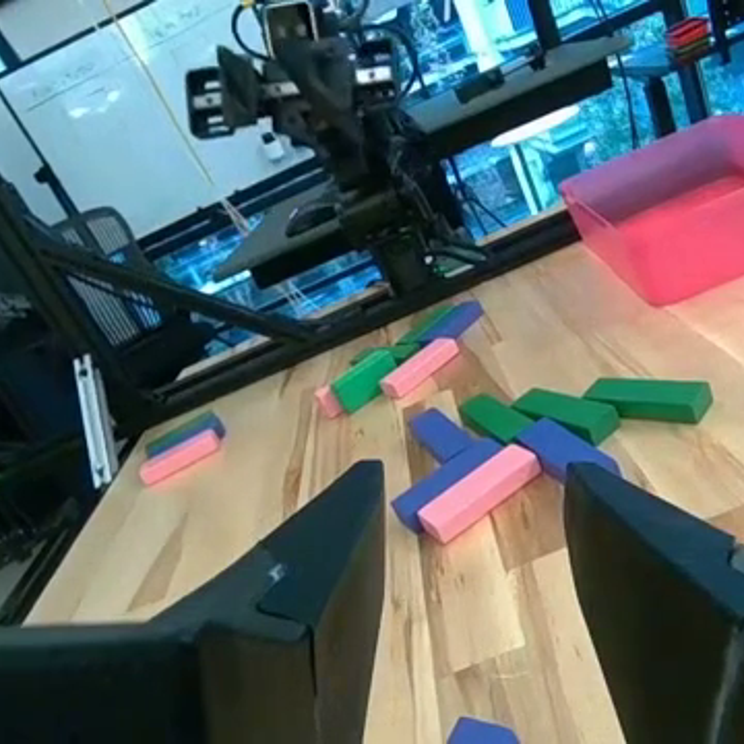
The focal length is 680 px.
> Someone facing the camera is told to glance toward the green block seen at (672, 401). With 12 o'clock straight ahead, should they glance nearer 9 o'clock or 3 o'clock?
9 o'clock
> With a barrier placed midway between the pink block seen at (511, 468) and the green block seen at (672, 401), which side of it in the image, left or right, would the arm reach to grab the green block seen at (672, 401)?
Right
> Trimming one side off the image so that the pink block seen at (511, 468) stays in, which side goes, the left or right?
Left
